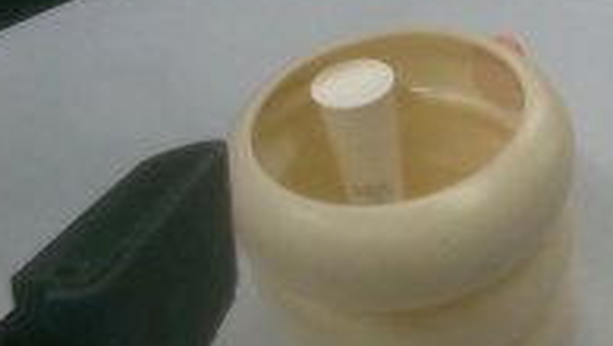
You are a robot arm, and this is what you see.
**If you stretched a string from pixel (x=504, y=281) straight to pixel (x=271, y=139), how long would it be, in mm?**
Best guess: 85mm.

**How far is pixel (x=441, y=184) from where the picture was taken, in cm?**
25cm from the camera.

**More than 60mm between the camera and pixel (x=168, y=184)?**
yes

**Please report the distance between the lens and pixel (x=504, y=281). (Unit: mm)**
Looks like 176mm.

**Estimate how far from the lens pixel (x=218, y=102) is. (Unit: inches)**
Pixel (x=218, y=102) sits about 16in away.

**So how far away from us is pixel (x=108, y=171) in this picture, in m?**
0.37m.

